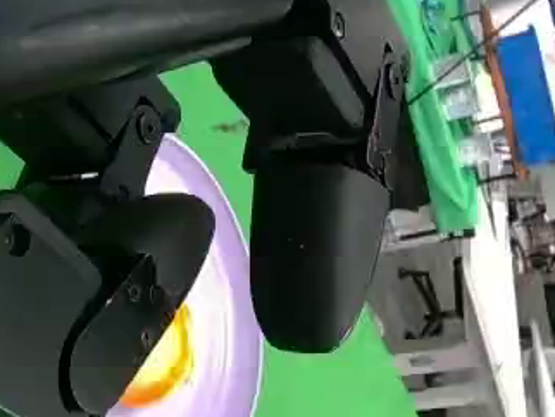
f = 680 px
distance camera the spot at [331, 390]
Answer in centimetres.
61.7
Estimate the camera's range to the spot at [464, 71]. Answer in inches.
42.4
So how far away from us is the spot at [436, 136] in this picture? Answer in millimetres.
1095
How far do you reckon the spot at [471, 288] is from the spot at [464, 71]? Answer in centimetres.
41.5
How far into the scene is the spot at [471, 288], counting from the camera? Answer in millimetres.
1253
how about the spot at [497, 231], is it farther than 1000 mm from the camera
Yes.
